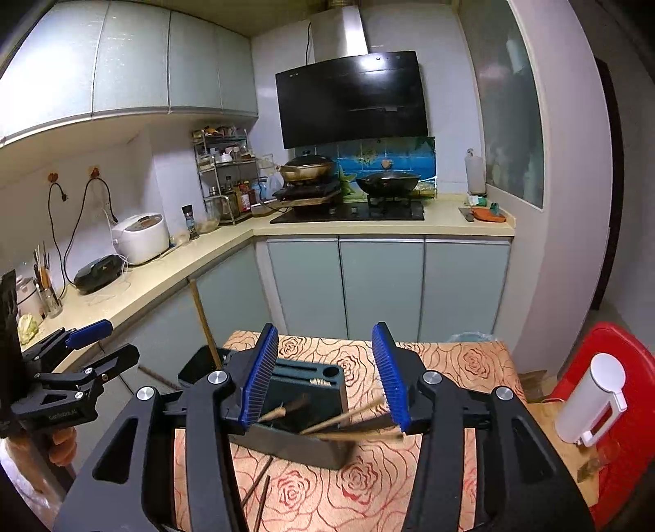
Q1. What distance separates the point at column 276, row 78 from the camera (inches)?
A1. 47.1

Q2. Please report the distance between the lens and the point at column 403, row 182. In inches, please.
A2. 41.6

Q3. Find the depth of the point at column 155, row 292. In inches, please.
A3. 27.0

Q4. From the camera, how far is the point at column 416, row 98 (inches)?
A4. 41.0

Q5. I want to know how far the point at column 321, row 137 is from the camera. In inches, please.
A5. 51.4

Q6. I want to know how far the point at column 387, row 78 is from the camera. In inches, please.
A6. 40.6

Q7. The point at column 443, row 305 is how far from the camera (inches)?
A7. 40.6

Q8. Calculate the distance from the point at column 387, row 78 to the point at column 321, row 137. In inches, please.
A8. 20.5

